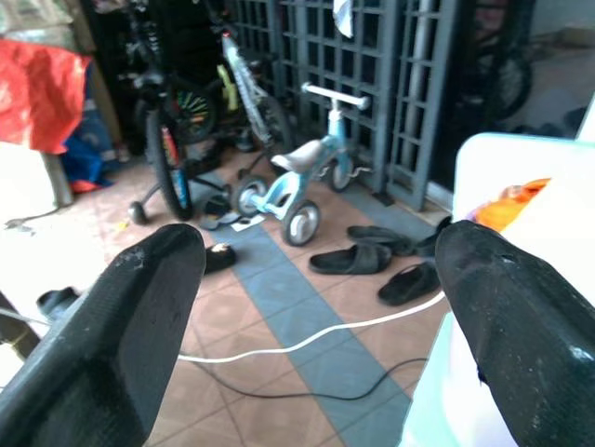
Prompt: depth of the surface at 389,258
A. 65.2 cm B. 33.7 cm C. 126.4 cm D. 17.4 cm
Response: C.

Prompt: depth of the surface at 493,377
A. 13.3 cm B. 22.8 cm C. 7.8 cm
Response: C.

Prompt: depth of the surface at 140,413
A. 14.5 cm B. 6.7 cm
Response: B.

